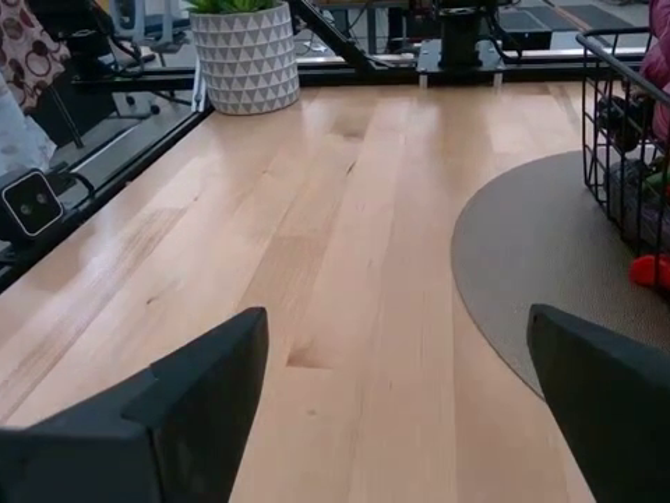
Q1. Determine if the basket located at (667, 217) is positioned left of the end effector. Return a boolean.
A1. False

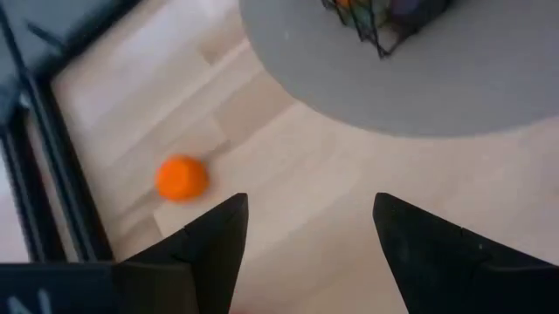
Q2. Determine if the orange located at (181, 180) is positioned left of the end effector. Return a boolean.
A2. True

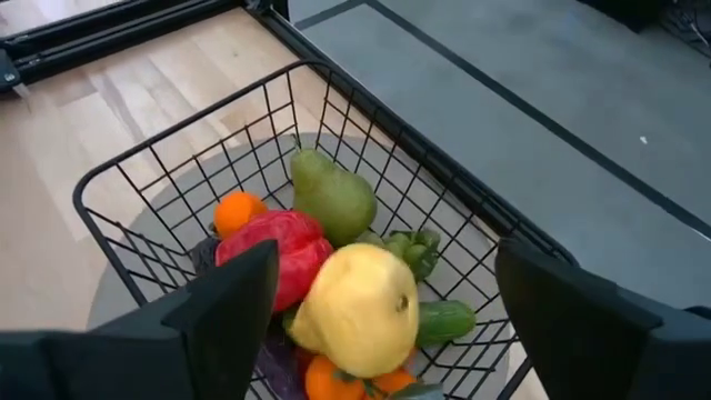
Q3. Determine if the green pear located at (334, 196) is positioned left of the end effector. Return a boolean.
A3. True

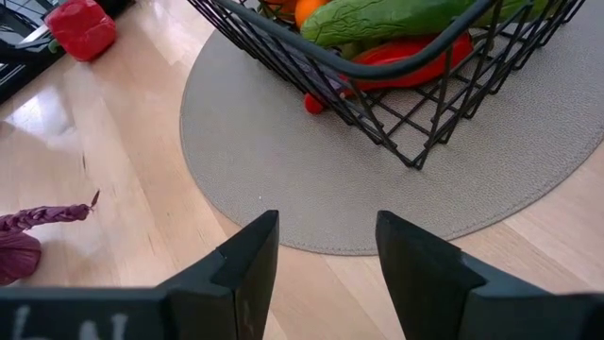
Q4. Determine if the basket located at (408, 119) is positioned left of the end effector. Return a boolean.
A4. False

